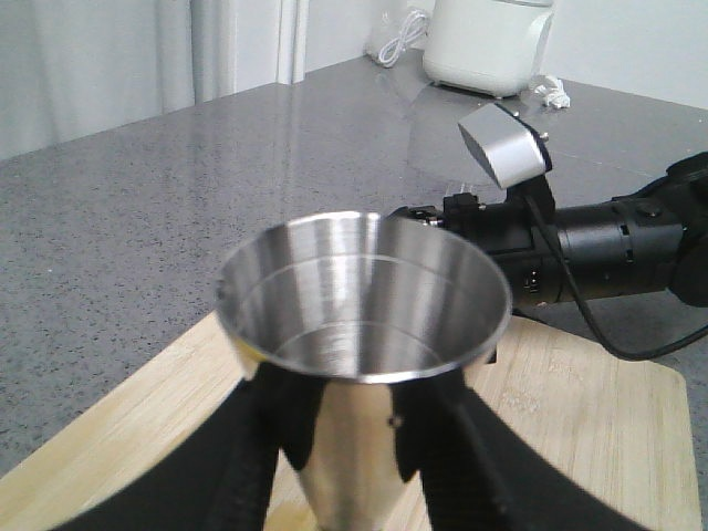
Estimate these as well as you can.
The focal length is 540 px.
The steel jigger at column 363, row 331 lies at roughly 0.116 m from the camera.
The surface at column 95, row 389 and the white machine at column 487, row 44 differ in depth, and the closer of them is the surface at column 95, row 389.
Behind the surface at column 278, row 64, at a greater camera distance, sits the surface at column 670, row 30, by 0.262 m.
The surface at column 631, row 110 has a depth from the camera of 1.086 m.
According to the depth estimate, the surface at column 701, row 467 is 0.306 m from the camera.
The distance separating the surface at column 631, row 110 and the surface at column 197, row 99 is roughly 0.831 m.
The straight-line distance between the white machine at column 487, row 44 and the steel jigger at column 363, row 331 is 0.962 m.
